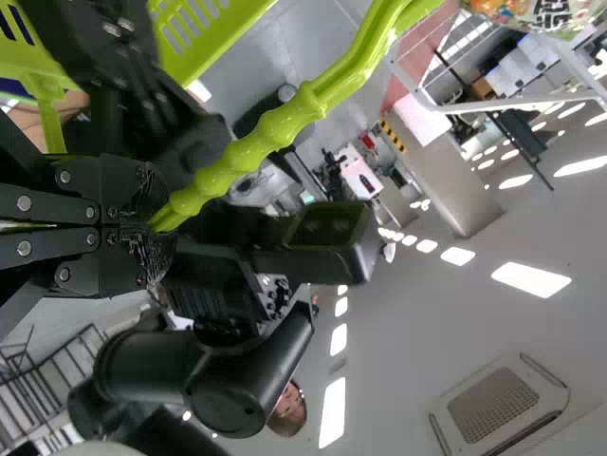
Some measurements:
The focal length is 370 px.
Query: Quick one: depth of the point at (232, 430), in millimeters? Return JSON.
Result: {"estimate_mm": 302}
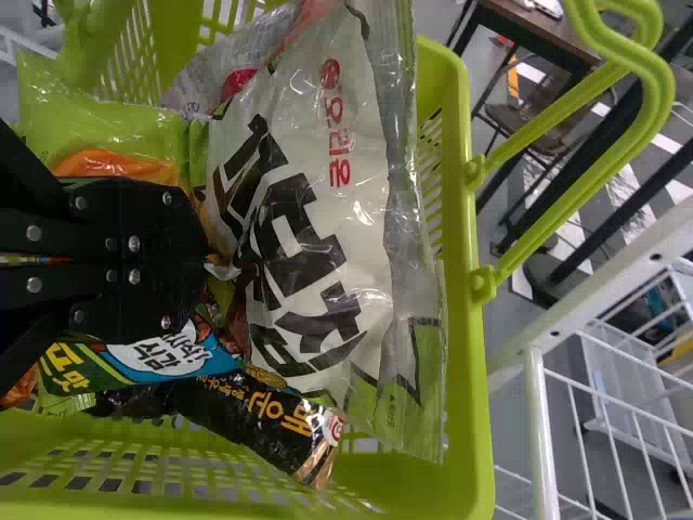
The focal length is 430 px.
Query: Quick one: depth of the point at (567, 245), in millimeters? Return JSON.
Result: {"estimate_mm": 2369}
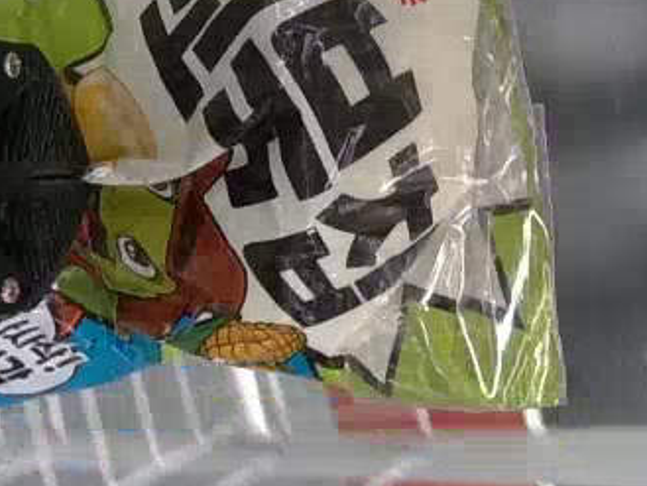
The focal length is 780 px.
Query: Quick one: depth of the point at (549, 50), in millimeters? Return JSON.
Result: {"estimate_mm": 3217}
